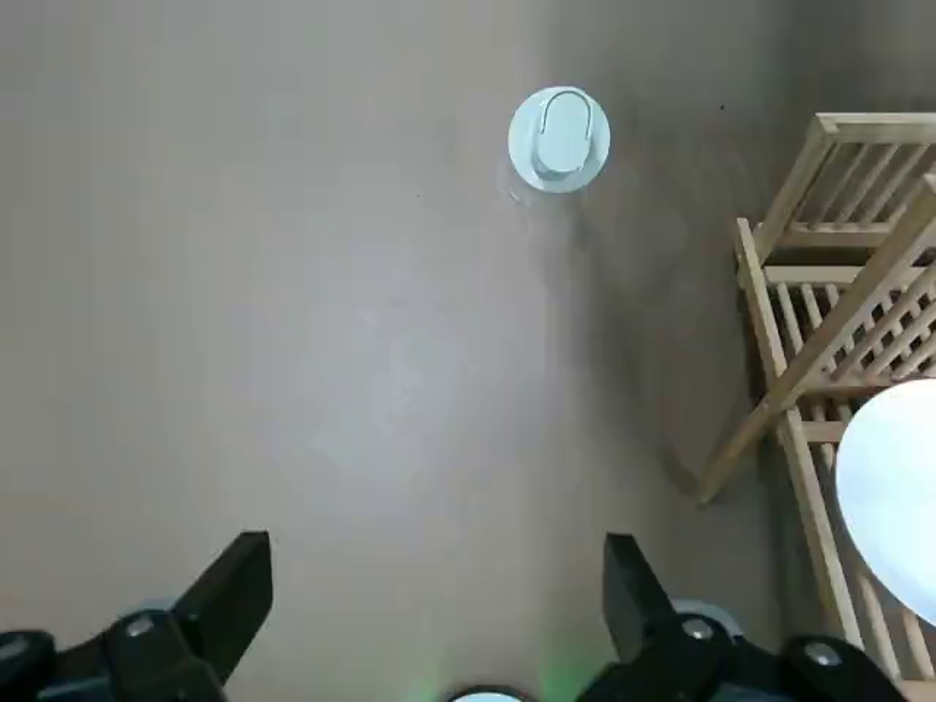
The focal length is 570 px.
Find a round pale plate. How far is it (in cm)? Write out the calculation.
Pixel: (885, 464)
Opposite edges: (885, 391), (885, 585)
Size in pixels = 585 - 391 = 194 px
Physical size ~ 14.1 cm
Depth = focal length * physical size / size in pixels = 570 * 14.1 / 194 = 41.4 cm
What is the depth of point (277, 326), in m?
0.599
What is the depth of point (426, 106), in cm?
54.1
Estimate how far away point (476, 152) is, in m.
0.549
